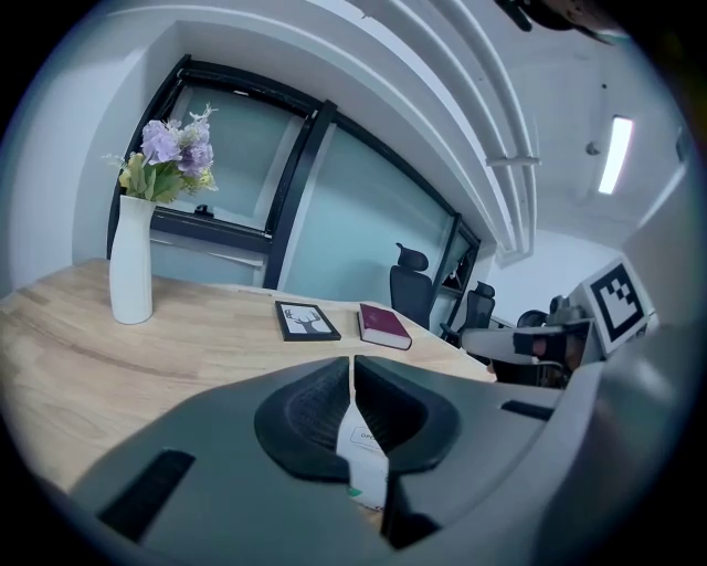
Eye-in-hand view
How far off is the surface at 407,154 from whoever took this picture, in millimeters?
About 1040 millimeters from the camera.
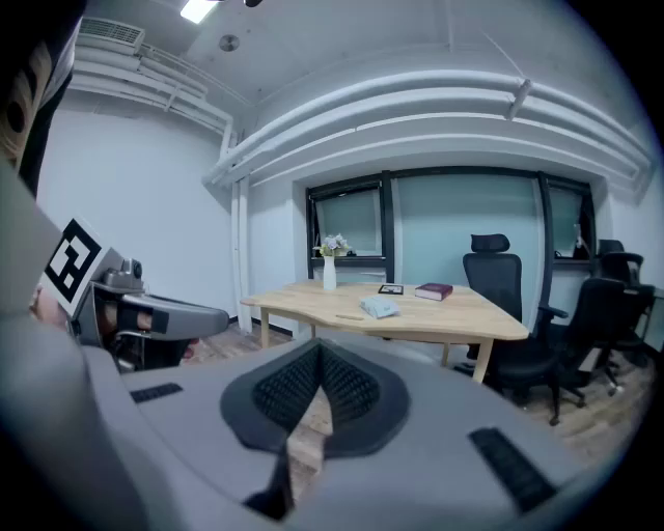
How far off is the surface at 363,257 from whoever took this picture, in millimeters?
About 1594 millimeters from the camera.
